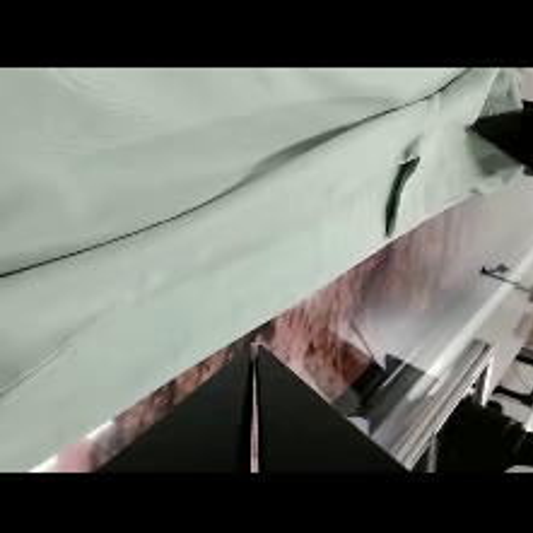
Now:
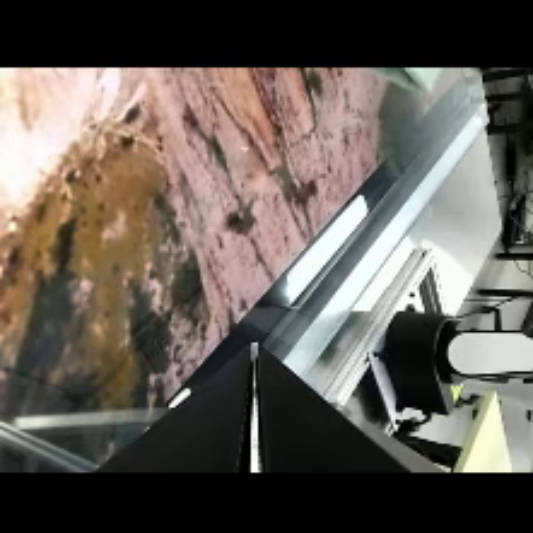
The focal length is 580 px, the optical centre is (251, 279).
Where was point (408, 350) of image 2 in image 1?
[467, 440]
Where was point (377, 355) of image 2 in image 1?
[436, 436]
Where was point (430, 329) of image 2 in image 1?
[494, 426]
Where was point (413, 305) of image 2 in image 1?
[471, 394]
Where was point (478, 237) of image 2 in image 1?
[517, 338]
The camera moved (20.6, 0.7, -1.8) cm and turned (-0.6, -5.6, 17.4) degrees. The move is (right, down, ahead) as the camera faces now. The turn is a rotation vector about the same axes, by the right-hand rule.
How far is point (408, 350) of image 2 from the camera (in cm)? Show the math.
Same point in image 1: (467, 440)
Lens distortion: small
Without the rotation = (467, 440) rotated by (0.6, 5.6, -17.4) degrees = (573, 357)
Shift in x = 573 - 408 = 165 px
Pixels from centre = 573 - 251 = 322 px
Depth = (focal length * move right - pixels from centre * move ahead) / shift = (580 * 20.6 - 322 * (-1.8)) / 165 = (11948 - (-579.6)) / 165 = 12527.6 / 165 = 75.9 cm
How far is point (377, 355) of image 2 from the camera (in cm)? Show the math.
Same point in image 1: (436, 436)
Lens distortion: small
Without the rotation = (436, 436) rotated by (0.6, 5.6, -17.4) degrees = (539, 362)
Shift in x = 539 - 377 = 162 px
Pixels from centre = 539 - 251 = 288 px
Depth = (focal length * move right - pixels from centre * move ahead) / shift = (580 * 20.6 - 288 * (-1.8)) / 162 = (11948 - (-518.4)) / 162 = 12466.4 / 162 = 77.0 cm
